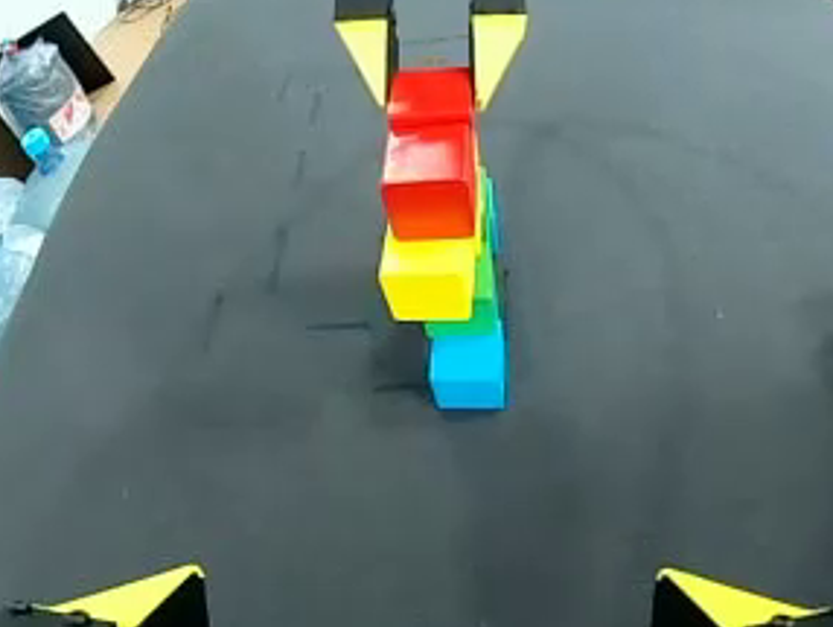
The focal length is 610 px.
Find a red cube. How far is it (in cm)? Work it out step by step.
Pixel: (429, 182)
Opposite edges: (383, 182), (476, 182)
Apparent span = 476 − 383 = 93 px
Physical span ≈ 3.1 cm
Distance from the camera = focal length × physical span / apparent span = 610 × 3.1 / 93 = 20.3 cm
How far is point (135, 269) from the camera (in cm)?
37.1
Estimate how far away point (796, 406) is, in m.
0.255
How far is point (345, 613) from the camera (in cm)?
24.6
